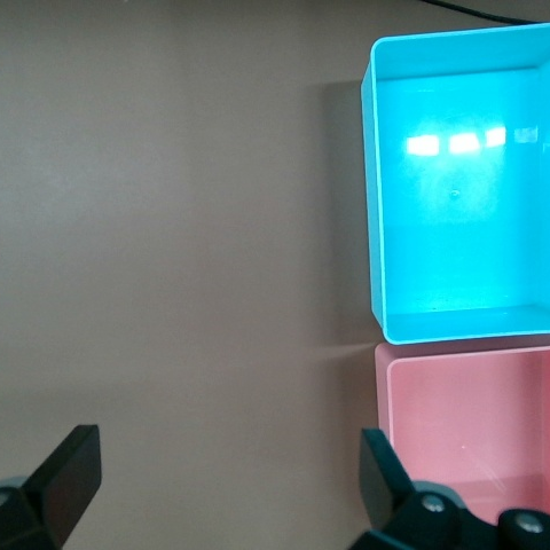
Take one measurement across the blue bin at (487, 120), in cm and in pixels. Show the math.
Actual span ≈ 32.2 cm
Edge pixels: (484, 30), (499, 335)
Span in the image = √((499 − 484)² + (335 − 30)²) = 305 px
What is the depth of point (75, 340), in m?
0.593
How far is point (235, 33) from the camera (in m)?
0.544
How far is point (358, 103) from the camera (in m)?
0.551
